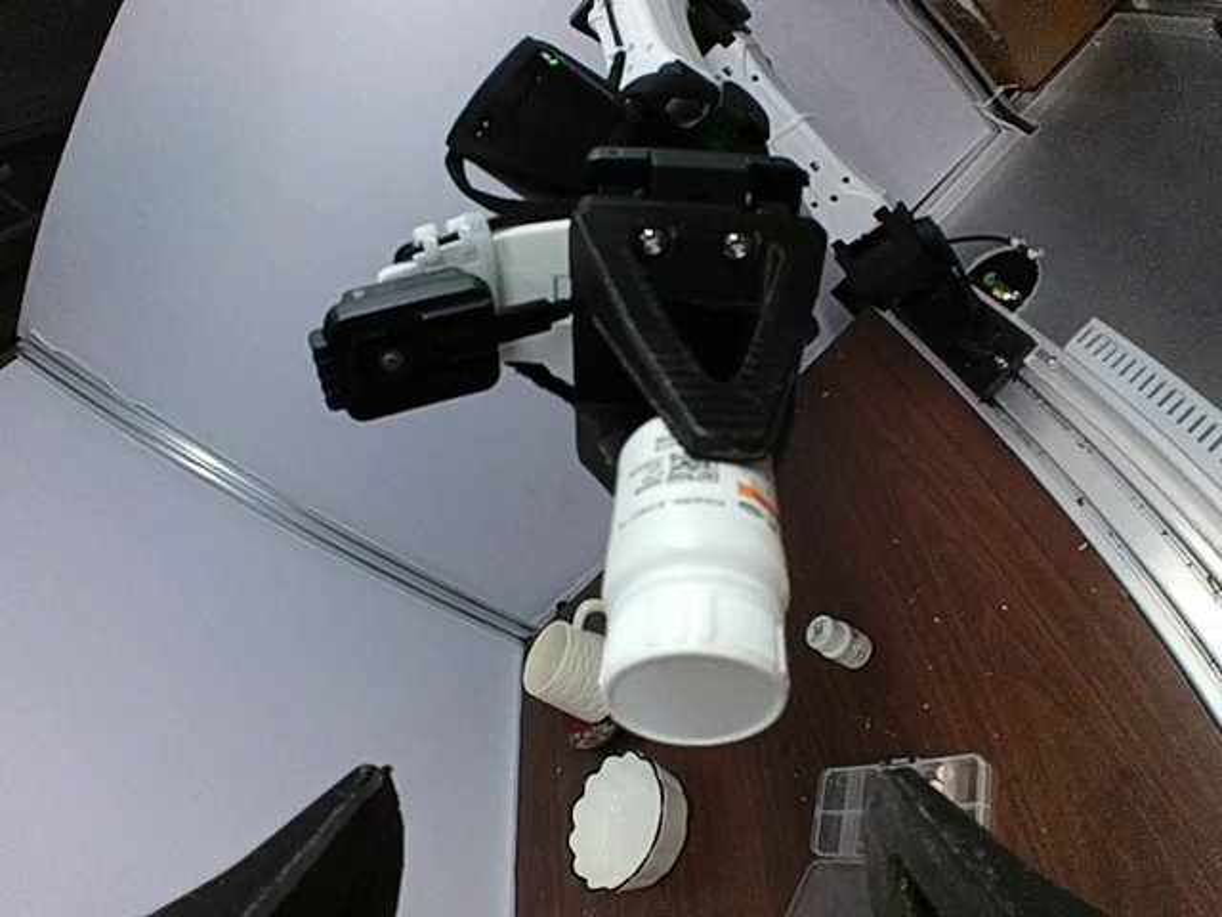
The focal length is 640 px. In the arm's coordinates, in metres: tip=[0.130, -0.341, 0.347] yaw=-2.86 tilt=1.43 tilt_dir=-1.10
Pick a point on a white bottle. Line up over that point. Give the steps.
White bottle: pixel (697, 581)
Going straight down, the gripper lands at: (1131, 890)
Error right in the image ≈ 0.028 m (measured in the arm's xy plane; from this camera angle, the point appears left of the landing spot)
Error up in the image ≈ 0.024 m
Image right, in the arm's axes = (cos(yaw), sin(yaw)) = (cos(-2.86), sin(-2.86)) = (-0.961, -0.278)
Image up, in the arm's axes = (-sin(yaw), cos(yaw)) = (0.278, -0.961)
Move = error right × image right + error up × image up = 0.028 × (-0.961, -0.278) + 0.024 × (0.278, -0.961) = (-0.020, -0.031) m
Target = tip + move = (0.130, -0.341) + (-0.020, -0.031) = (0.110, -0.372) m
Length of the move = √((-0.020)² + (-0.031)²) = 0.037 m
Lined up before moving (within 0.02 m)? 0.037 ≥ 0.02, so no
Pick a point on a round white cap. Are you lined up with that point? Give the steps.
Round white cap: pixel (694, 654)
Going straight down, the gripper lands at: (1131, 890)
Error right in the image ≈ 0.025 m (measured in the arm's xy plane; from this camera angle, the point appears left of the landing spot)
Error up in the image ≈ 0.014 m
Image right, in the arm's axes = (cos(yaw), sin(yaw)) = (cos(-2.86), sin(-2.86)) = (-0.961, -0.278)
Image up, in the arm's axes = (-sin(yaw), cos(yaw)) = (0.278, -0.961)
Move = error right × image right + error up × image up = 0.025 × (-0.961, -0.278) + 0.014 × (0.278, -0.961) = (-0.020, -0.020) m
Target = tip + move = (0.130, -0.341) + (-0.020, -0.020) = (0.110, -0.361) m
Length of the move = √((-0.020)² + (-0.020)²) = 0.028 m
Lined up (within 0.02 m)? 0.028 ≥ 0.02, so no
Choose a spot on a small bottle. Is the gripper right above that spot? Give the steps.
Small bottle: pixel (829, 635)
Going straight down, the gripper lands at: (1131, 890)
Error right in the image ≈ -0.119 m
Error up in the image ≈ 0.240 m
Image right, in the arm's axes = (cos(yaw), sin(yaw)) = (cos(-2.86), sin(-2.86)) = (-0.961, -0.278)
Image up, in the arm's axes = (-sin(yaw), cos(yaw)) = (0.278, -0.961)
Move = error right × image right + error up × image up = -0.119 × (-0.961, -0.278) + 0.240 × (0.278, -0.961) = (0.181, -0.198) m
Target = tip + move = (0.130, -0.341) + (0.181, -0.198) = (0.311, -0.539) m
Length of the move = √(0.181² + (-0.198)²) = 0.268 m
Lined up (within 0.02 m)? 0.268 ≥ 0.02, so no
